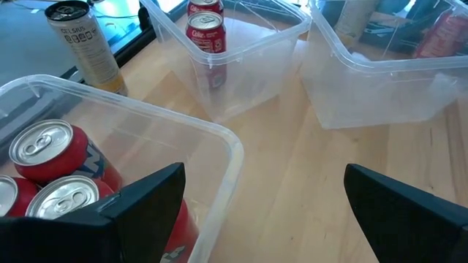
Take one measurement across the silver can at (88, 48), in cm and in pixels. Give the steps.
Real size ~ 4.9 cm
Edges: (75, 57), (105, 39)
Size in the image = sqrt((105 - 75)**2 + (57 - 39)**2) = 35 px
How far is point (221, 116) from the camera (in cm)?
40.4
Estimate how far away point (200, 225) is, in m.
0.30
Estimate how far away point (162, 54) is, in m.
0.51
